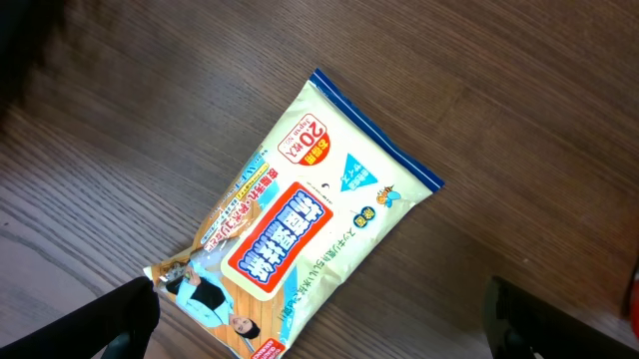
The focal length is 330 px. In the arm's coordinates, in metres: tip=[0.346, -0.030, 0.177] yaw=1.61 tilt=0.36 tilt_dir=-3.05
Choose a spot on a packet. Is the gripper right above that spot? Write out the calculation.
Packet: pixel (326, 185)
Going straight down, the gripper lands at: (323, 203)
Offset right in the picture ≈ 0.003 m
Offset up in the picture ≈ 0.014 m
Picture right, in the arm's axes = (cos(yaw), sin(yaw)) = (cos(1.61), sin(1.61)) = (-0.039, 0.999)
Picture up, in the arm's axes = (-sin(yaw), cos(yaw)) = (-0.999, -0.039)
Move = offset right * picture right + offset up * picture up = 0.003 * (-0.039, 0.999) + 0.014 * (-0.999, -0.039) = (-0.014, 0.002) m
Goal = tip + move = (0.346, -0.030) + (-0.014, 0.002) = (0.332, -0.028) m
Length of the move = sqrt((-0.014)^2 + 0.002^2) = 0.014 m
Lined up (within 0.02 m)? 0.014 < 0.02, so yes
